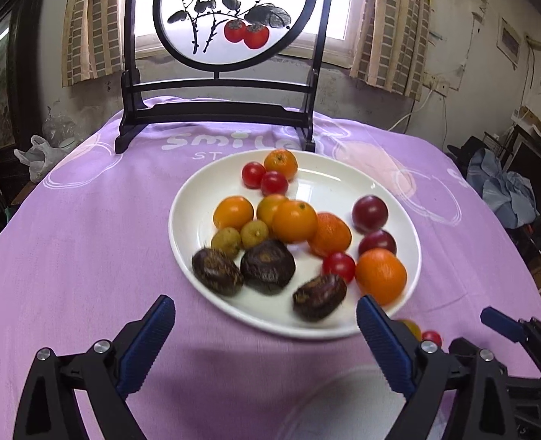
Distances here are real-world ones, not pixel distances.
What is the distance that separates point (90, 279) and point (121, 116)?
480 mm

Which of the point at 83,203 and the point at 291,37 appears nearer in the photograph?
the point at 83,203

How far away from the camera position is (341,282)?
0.15 m

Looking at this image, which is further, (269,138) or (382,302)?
(269,138)

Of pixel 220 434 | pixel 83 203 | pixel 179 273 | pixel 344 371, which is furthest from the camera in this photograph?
pixel 83 203

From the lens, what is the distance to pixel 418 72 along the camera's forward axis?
681 millimetres

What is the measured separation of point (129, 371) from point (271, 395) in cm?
11.2

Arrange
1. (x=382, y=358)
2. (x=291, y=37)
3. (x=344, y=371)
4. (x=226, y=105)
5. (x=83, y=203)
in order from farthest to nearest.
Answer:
(x=226, y=105)
(x=291, y=37)
(x=83, y=203)
(x=344, y=371)
(x=382, y=358)

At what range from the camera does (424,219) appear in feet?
0.97

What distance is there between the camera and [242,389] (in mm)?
130

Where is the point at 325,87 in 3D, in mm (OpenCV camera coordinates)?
(247, -593, 914)

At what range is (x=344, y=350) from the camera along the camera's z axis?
15.9 cm

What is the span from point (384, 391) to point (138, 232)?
0.894 feet

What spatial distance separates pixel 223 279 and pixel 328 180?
217 millimetres

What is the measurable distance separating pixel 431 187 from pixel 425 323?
0.940 feet

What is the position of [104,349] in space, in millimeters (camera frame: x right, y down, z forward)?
(-60, 45, 59)

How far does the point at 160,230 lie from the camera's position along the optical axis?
224 mm

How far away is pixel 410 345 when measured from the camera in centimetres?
6.8

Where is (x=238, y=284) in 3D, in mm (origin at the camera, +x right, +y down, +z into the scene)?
(-22, 45, 158)

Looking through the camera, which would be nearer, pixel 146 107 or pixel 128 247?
pixel 128 247

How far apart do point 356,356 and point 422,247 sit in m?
0.18

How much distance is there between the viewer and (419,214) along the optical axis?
30.2cm

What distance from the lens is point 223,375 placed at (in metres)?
0.14
